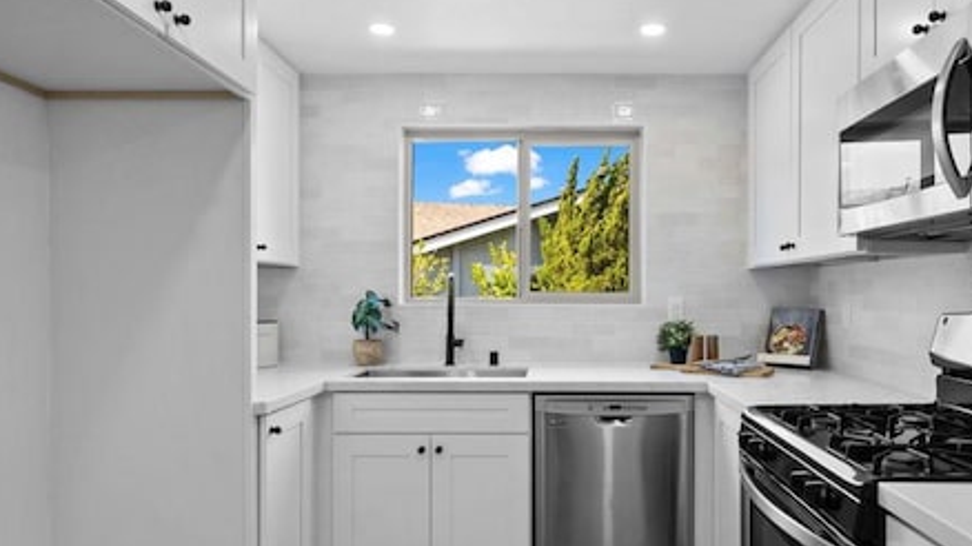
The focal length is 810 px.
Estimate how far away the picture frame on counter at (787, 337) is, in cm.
355.1
